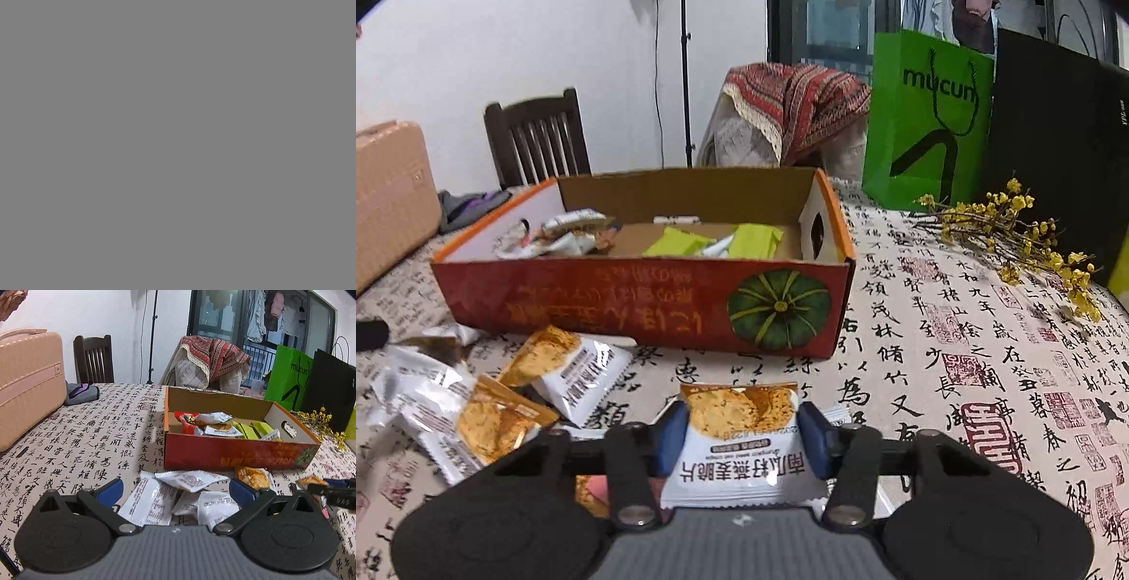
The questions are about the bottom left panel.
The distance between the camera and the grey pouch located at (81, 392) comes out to 49.1 centimetres.
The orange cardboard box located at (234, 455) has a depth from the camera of 24.9 centimetres.
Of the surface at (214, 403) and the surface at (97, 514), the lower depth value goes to the surface at (97, 514).
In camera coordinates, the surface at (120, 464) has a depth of 26.5 centimetres.
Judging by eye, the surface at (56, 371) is 35.1 centimetres from the camera.
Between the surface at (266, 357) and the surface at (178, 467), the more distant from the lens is the surface at (266, 357).
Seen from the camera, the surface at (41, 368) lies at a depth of 28.8 centimetres.
